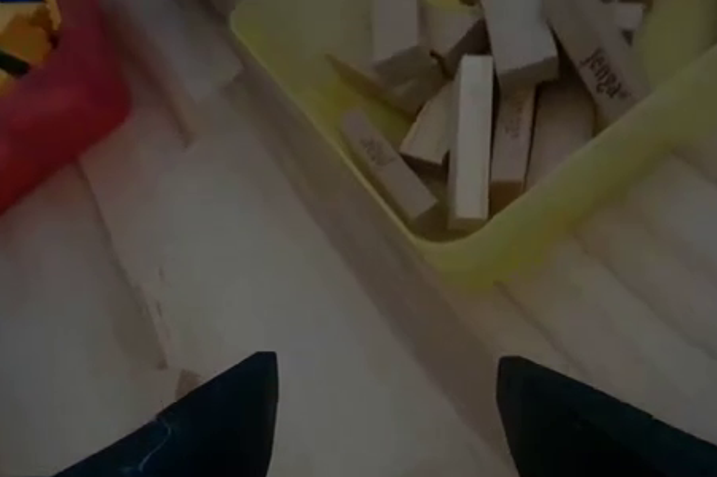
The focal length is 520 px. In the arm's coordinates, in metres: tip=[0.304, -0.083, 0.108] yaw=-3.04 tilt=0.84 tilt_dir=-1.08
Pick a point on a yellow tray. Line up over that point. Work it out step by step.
Yellow tray: at (288, 27)
Spot straight below the gripper: (482, 435)
Offset right in the image ≈ -0.076 m
Offset up in the image ≈ 0.211 m
Image right, in the arm's axes = (cos(yaw), sin(yaw)) = (cos(-3.04), sin(-3.04)) = (-0.995, -0.101)
Image up, in the arm's axes = (-sin(yaw), cos(yaw)) = (0.101, -0.995)
Move = offset right × image right + offset up × image up = -0.076 × (-0.995, -0.101) + 0.211 × (0.101, -0.995) = (0.097, -0.202) m
Goal = tip + move = (0.304, -0.083) + (0.097, -0.202) = (0.401, -0.285) m
Distance to move = √(0.097² + (-0.202)²) = 0.224 m
Already lined up (within 0.02 m)? 0.224 ≥ 0.02, so no
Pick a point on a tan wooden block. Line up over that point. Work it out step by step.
Tan wooden block: at (611, 69)
Spot straight below the gripper: (482, 435)
Offset right in the image ≈ 0.070 m
Offset up in the image ≈ 0.137 m
Image right, in the arm's axes = (cos(yaw), sin(yaw)) = (cos(-3.04), sin(-3.04)) = (-0.995, -0.101)
Image up, in the arm's axes = (-sin(yaw), cos(yaw)) = (0.101, -0.995)
Move = offset right × image right + offset up × image up = 0.070 × (-0.995, -0.101) + 0.137 × (0.101, -0.995) = (-0.056, -0.143) m
Goal = tip + move = (0.304, -0.083) + (-0.056, -0.143) = (0.248, -0.226) m
Distance to move = √((-0.056)² + (-0.143)²) = 0.154 m
Already lined up (within 0.02 m)? 0.154 ≥ 0.02, so no
